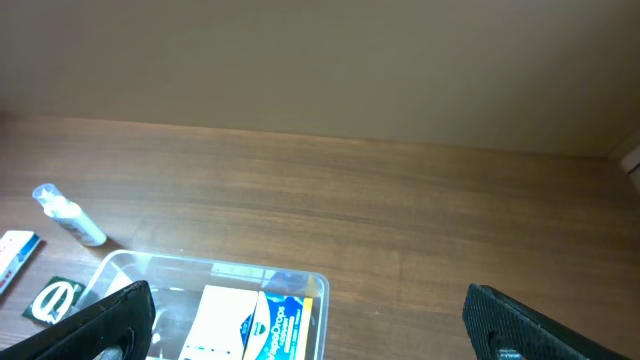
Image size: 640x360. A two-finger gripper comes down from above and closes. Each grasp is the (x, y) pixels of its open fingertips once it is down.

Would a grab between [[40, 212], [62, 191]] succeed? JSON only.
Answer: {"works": true}

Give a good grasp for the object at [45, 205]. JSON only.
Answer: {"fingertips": [[39, 217], [72, 188]]}

